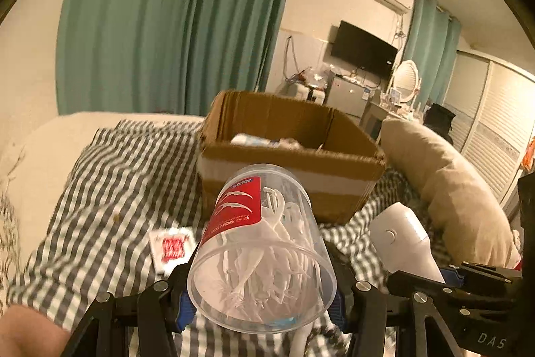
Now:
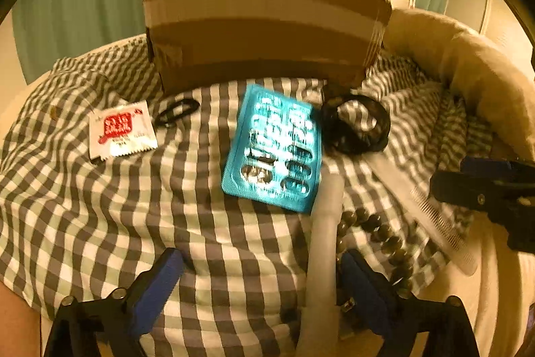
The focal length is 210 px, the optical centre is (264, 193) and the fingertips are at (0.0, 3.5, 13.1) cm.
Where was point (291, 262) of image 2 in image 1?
[280, 352]
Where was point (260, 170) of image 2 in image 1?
[267, 301]
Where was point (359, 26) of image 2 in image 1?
[356, 188]
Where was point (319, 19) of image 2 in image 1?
[327, 188]
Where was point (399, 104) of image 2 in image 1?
[369, 243]
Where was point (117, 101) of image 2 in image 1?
[170, 224]
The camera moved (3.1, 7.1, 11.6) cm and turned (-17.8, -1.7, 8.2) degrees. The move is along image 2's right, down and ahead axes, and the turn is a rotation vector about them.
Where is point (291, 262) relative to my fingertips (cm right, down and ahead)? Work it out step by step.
Same point in image 1: (280, 352)
Lens distortion: too large to triangulate
Depth ≈ 12.6 cm
Right of the camera ≈ 1.7 cm
Down from the camera ≈ 4.3 cm
Offset = (right, down, depth) − fingertips = (1.7, 4.3, 12.6) − (0.0, 3.5, 13.1) = (1.7, 0.8, -0.5) cm
If I closed now, would that point be between the fingertips? yes
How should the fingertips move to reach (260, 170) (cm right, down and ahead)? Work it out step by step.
Same point in image 1: (267, 301)
Lens distortion: too large to triangulate
Depth ≈ 13.7 cm
Right of the camera = (x − centre x) × depth / focal length = (260 − 264) × 13.7 / 210 = -0.3 cm
Down from the camera = (y − centre y) × depth / focal length = (170 − 193) × 13.7 / 210 = -1.5 cm
Offset = (right, down, depth) − fingertips = (-0.3, -1.5, 13.7) − (0.0, 3.5, 13.1) = (-0.3, -5.0, 0.6) cm
If I closed now, would that point be between the fingertips? no
